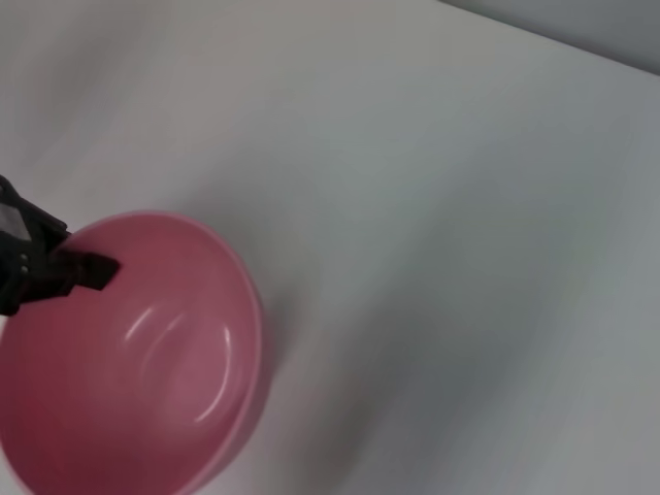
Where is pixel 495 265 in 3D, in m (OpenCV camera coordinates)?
(0.103, 0.013, 0.361)

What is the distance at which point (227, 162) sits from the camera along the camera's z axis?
16.52 inches

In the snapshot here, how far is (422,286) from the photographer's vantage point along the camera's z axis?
1.203 feet

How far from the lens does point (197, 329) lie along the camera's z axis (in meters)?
0.351

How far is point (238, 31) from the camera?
17.66 inches

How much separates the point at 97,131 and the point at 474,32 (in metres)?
0.262

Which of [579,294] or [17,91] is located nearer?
[579,294]

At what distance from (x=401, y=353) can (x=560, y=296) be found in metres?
0.091

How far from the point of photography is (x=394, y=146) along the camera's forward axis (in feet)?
1.303

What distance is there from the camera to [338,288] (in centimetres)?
37.7

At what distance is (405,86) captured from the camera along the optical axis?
40.8cm

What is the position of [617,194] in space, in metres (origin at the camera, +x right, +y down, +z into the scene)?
(0.169, -0.026, 0.359)

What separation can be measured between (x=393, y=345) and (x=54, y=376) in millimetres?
179

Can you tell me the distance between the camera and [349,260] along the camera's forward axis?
0.381 meters

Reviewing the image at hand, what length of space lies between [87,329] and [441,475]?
20.0 centimetres

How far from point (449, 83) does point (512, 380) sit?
0.184 meters

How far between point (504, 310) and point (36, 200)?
318mm

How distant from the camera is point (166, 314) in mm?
351

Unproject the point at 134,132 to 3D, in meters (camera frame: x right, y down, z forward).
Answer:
(-0.123, -0.075, 0.443)
